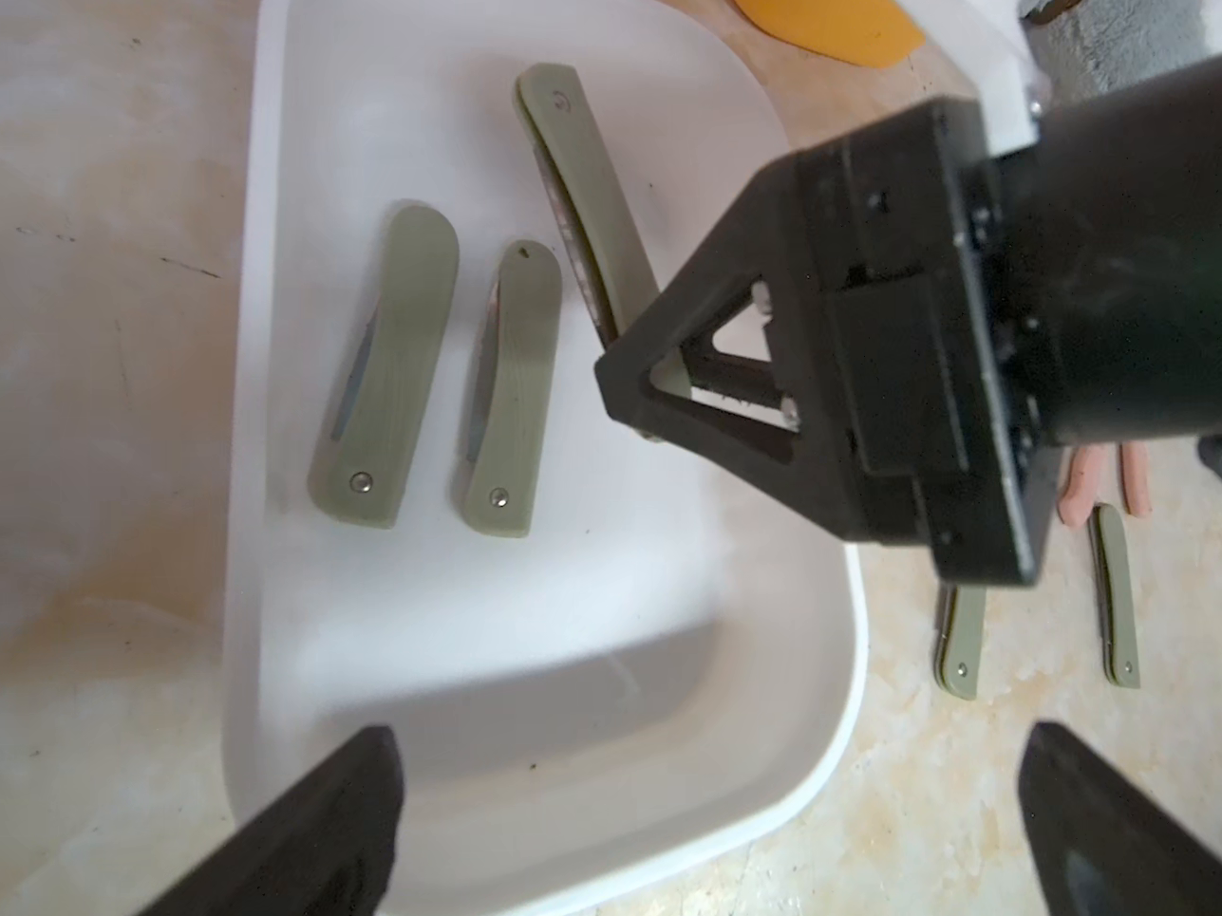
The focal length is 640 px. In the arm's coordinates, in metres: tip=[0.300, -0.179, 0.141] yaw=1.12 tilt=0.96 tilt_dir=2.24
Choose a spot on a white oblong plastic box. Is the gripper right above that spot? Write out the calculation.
White oblong plastic box: pixel (537, 622)
Spot straight below the gripper: (485, 703)
Error right in the picture ≈ 0.015 m
Error up in the picture ≈ 0.023 m
Picture right, in the arm's axes = (cos(yaw), sin(yaw)) = (cos(1.12), sin(1.12)) = (0.436, 0.900)
Picture up, in the arm's axes = (-sin(yaw), cos(yaw)) = (-0.900, 0.436)
Move = error right * picture right + error up * picture up = 0.015 * (0.436, 0.900) + 0.023 * (-0.900, 0.436) = (-0.014, 0.024) m
Target = tip + move = (0.300, -0.179) + (-0.014, 0.024) = (0.286, -0.155) m
Length of the move = sqrt((-0.014)^2 + 0.024^2) = 0.028 m
Lined up (within 0.02 m)? 0.028 >= 0.02, so no
